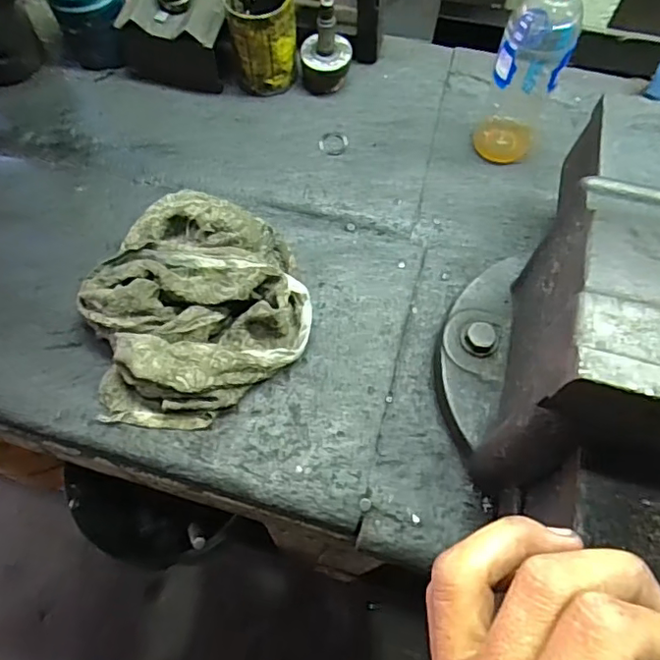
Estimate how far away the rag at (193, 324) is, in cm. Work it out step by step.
Endpoints: (193, 190), (193, 430)
Actual size ≈ 22.7 cm
Apparent size = 430 - 190 = 240 px
Focal length ≈ 560 px
Distance from the camera = focal length · actual size / apparent size = 560 · 22.7 / 240 = 53.0 cm
